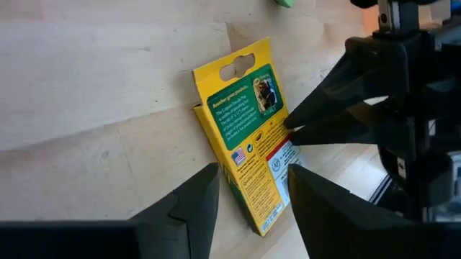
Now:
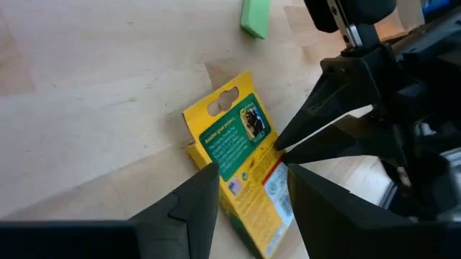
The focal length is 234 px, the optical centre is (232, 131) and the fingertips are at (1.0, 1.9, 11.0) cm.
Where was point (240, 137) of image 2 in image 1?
[250, 107]
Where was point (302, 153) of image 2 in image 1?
[311, 135]
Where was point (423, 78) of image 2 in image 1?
[456, 74]
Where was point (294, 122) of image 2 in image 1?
[308, 102]
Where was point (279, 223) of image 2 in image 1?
[278, 200]
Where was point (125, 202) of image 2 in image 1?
[131, 154]
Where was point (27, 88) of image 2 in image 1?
[32, 13]
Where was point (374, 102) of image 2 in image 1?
[394, 93]
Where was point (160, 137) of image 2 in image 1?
[172, 94]
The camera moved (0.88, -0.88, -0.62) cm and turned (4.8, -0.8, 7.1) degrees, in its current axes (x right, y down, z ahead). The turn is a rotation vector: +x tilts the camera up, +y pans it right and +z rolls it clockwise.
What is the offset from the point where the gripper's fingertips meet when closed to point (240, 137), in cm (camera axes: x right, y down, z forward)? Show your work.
In image 1: (250, 107)
Lens distortion: small
Corrected for the turn = (250, 107) rotated by (-4.8, 0.8, -7.1) degrees = (251, 124)
Shift in y = 124 - 137 = -13 px
Pixels from centre = 124 - 131 = -7 px
Depth = (focal length * move down - pixels from centre * move ahead) / shift = (234 * (-0.88) - (-7) * (-0.62)) / (-13) = (-205.92 - 4.34) / (-13) = -210.26 / (-13) = 16.2 cm
Right of the camera = (x - centre x) * depth / focal length = (240 - 232) * 16.2 / 234 = 0.6 cm
Down from the camera = (y - centre y) * depth / focal length = (137 - 131) * 16.2 / 234 = 0.4 cm
From the fingertips = (right, down, depth) - fingertips = (0.6, 0.4, 16.2) - (1.0, 1.9, 11.0) = (-0.4, -1.5, 5.2) cm
If I closed now, would that point be between the fingertips? no
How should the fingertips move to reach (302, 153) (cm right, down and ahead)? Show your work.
In image 1: (311, 135)
Lens distortion: small
Corrected for the turn = (311, 135) rotated by (-4.8, 0.8, -7.1) degrees = (316, 145)
Shift in x = 316 - 302 = 14 px
Pixels from centre = 316 - 232 = 84 px
Depth = (focal length * move right - pixels from centre * move ahead) / shift = (234 * 0.88 - 84 * (-0.62)) / 14 = (205.92 - (-52.08)) / 14 = 258 / 14 = 18.4 cm
Right of the camera = (x - centre x) * depth / focal length = (302 - 232) * 18.4 / 234 = 5.5 cm
Down from the camera = (y - centre y) * depth / focal length = (153 - 131) * 18.4 / 234 = 1.7 cm
From the fingertips = (right, down, depth) - fingertips = (5.5, 1.7, 18.4) - (1.0, 1.9, 11.0) = (4.5, -0.2, 7.4) cm
If I closed now, would that point be between the fingertips? no
